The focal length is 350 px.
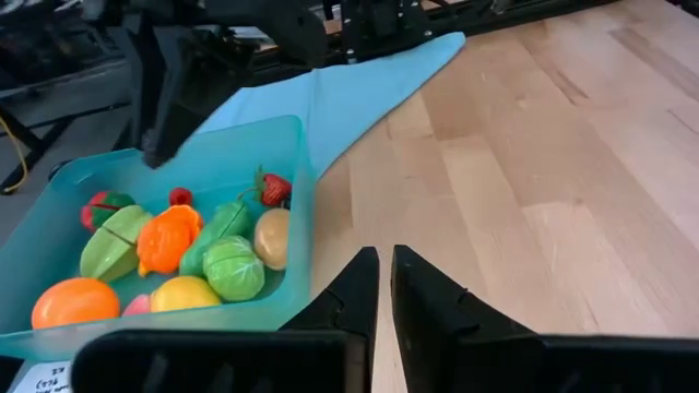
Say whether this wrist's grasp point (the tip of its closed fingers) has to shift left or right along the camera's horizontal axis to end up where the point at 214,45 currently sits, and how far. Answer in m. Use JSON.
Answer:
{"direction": "left", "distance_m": 0.090}

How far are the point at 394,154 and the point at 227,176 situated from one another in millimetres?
178

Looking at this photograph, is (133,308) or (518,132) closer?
(133,308)

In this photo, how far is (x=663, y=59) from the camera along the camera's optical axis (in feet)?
1.21

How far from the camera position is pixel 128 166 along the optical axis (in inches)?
14.23

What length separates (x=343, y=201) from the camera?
0.34m

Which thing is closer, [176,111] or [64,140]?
[176,111]

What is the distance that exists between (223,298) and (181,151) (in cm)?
17.1

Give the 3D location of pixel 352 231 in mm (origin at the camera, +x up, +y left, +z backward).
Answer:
(-28, 0, -309)

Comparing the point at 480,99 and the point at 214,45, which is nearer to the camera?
the point at 214,45

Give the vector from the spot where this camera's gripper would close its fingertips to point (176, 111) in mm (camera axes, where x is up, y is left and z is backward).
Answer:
(72, 116, -102)

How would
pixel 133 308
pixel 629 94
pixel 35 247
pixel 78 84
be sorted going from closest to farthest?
pixel 133 308, pixel 35 247, pixel 629 94, pixel 78 84

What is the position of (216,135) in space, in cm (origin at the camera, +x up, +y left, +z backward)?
(6.3, 13.4, -34.9)

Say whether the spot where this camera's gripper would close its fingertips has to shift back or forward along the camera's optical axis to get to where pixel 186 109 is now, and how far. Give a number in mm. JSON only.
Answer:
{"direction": "forward", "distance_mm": 104}

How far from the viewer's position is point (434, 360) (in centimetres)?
6.6

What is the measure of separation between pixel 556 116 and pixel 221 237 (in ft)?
1.10

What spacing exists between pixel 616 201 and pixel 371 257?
0.27m

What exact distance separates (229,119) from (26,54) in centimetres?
364.3

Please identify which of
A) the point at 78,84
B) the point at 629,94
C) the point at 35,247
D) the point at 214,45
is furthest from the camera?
the point at 78,84

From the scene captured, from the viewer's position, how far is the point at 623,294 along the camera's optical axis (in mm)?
228

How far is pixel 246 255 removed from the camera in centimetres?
26.6

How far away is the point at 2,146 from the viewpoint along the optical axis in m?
2.45

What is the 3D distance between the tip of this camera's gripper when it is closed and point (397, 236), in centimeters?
18.9

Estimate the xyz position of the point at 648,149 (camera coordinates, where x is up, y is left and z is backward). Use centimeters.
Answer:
(4.4, -25.2, -29.9)

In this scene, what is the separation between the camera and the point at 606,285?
0.23 meters

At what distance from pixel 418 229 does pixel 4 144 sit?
3342 mm

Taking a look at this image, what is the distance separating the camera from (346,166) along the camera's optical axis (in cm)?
36.6
